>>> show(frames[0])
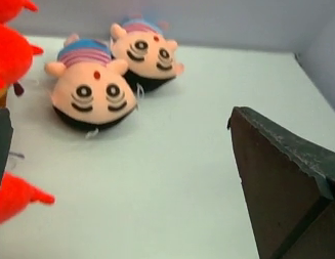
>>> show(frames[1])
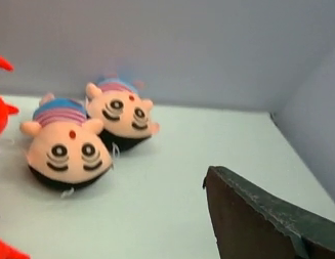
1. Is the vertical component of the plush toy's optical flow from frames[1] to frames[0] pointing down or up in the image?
up
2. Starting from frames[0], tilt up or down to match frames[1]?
up
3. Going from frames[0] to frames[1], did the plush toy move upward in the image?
no
